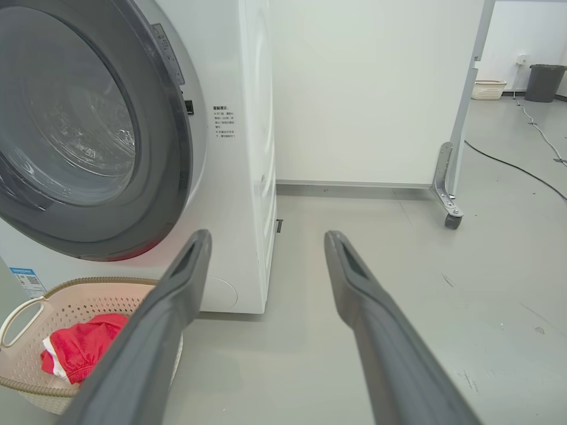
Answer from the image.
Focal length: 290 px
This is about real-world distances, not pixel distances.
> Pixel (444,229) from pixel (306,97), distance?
624 millimetres
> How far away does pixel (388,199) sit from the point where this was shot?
1172 millimetres
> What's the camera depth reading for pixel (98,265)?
562 millimetres
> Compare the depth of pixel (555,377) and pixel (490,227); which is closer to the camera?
pixel (555,377)
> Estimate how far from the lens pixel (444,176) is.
1074 millimetres
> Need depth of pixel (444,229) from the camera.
995 millimetres
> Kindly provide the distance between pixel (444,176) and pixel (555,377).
686 millimetres
